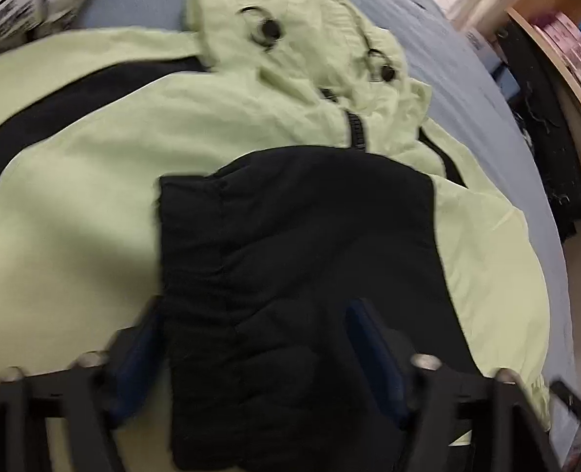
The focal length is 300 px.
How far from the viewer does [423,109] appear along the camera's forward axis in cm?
23.7

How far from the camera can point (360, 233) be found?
151mm

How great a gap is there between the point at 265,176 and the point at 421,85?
0.680 feet

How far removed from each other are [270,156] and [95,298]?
96 millimetres

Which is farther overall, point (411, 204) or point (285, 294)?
point (411, 204)

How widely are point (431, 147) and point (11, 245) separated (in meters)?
0.30

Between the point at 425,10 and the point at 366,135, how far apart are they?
68.4cm

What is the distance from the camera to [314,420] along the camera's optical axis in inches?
4.26

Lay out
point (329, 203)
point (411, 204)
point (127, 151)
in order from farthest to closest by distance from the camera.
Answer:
point (411, 204), point (329, 203), point (127, 151)

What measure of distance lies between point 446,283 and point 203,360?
0.514ft

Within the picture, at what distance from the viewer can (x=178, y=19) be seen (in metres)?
0.17

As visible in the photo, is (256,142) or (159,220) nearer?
(159,220)

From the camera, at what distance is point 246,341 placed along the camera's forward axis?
0.364 feet

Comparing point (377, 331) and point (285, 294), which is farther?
point (285, 294)

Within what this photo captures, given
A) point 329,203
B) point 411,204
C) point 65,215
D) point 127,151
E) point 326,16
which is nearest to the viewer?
point 65,215

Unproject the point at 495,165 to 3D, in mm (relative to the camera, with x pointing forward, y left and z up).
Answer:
(352, -300, 96)

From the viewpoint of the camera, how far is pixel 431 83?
0.34 m

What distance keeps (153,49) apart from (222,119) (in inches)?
2.80

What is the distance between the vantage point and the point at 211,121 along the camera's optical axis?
0.454 ft

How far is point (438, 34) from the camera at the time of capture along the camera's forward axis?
482 millimetres

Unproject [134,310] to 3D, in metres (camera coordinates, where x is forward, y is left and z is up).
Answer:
(0.100, 0.058, -0.029)

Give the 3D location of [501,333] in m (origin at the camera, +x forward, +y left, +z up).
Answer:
(0.205, -0.187, -0.085)

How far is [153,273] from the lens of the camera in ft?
0.35
